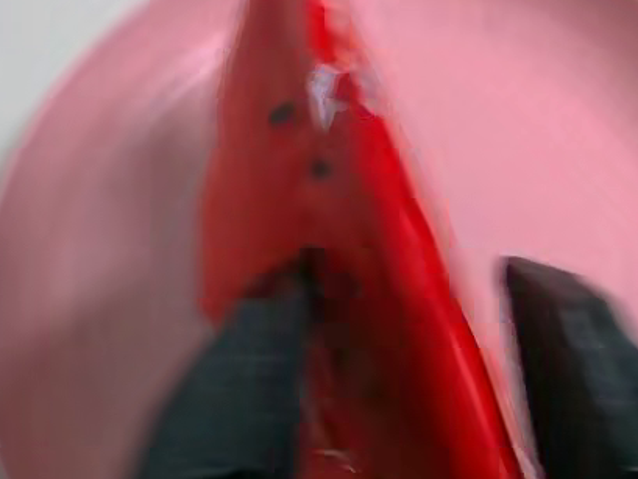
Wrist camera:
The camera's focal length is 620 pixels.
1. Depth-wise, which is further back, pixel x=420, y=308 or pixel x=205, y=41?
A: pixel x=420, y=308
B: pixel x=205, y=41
B: pixel x=205, y=41
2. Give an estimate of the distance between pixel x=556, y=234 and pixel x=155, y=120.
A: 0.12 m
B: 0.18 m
A: 0.12 m
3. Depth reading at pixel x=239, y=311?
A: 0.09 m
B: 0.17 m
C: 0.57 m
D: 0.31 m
A: 0.09 m
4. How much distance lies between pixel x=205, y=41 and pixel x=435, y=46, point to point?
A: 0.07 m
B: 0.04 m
A: 0.07 m
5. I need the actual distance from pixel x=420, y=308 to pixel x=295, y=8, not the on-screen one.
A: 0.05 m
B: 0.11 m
A: 0.05 m
